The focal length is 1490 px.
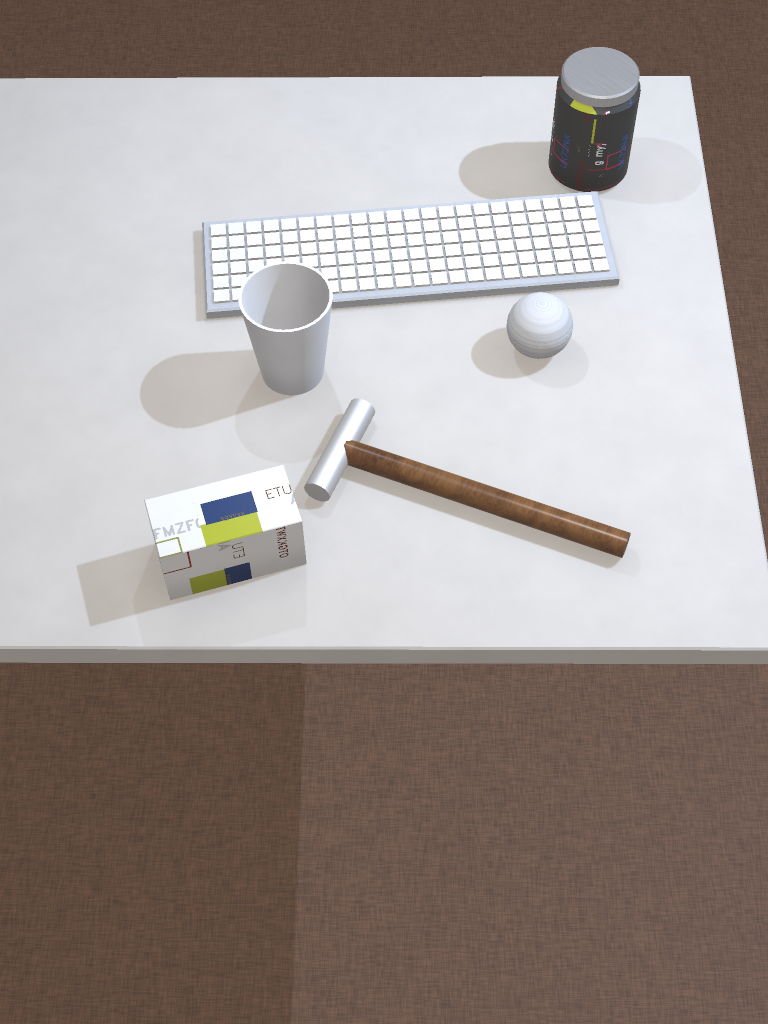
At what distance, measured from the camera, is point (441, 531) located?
1.403 meters

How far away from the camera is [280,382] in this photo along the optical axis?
1477 millimetres

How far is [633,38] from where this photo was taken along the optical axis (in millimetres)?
3044

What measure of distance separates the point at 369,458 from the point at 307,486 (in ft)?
0.214

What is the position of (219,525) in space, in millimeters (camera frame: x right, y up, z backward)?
(-146, -12, -1322)

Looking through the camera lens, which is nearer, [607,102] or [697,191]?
[607,102]

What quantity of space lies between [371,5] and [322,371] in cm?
185.8

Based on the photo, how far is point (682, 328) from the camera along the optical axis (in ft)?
5.051

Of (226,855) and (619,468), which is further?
(226,855)

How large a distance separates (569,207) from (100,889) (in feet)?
3.700

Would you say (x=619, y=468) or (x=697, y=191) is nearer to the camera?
(x=619, y=468)

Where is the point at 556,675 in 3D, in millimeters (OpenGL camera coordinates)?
(259, -245, -2234)

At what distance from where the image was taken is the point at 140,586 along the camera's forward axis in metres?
1.373

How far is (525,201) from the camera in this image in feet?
5.316

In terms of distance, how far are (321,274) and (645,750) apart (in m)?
1.028

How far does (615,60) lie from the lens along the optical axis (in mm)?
1569

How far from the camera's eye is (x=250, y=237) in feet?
5.232
